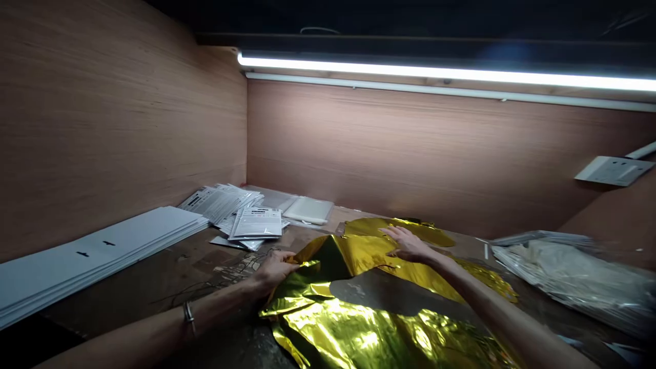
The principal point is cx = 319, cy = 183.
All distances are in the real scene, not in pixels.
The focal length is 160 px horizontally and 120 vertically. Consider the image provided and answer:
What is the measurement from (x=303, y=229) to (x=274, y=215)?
0.364 ft

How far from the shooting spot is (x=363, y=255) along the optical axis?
41.8cm

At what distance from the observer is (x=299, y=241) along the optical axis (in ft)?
1.479

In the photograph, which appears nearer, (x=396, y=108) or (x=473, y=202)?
(x=396, y=108)

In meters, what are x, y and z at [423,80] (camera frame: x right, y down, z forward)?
(0.282, -0.374, 0.437)

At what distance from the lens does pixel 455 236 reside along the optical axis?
60.2 centimetres

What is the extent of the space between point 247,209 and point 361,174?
44.3 cm

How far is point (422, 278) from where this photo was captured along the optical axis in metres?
0.377

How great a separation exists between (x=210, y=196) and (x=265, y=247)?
0.287 metres

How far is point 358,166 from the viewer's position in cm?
61.7

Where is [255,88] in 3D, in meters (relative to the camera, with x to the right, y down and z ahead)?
(-0.232, -0.451, 0.571)

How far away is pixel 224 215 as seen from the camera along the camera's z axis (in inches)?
19.11

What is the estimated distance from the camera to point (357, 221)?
600 mm

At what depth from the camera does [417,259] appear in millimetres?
296

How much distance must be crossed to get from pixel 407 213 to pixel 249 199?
624mm

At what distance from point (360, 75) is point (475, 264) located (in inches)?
31.28

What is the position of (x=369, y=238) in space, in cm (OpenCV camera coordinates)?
(15.2, 22.3, 49.5)

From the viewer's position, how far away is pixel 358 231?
1.758 feet

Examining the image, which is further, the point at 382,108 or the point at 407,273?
the point at 382,108

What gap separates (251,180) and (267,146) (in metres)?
0.247
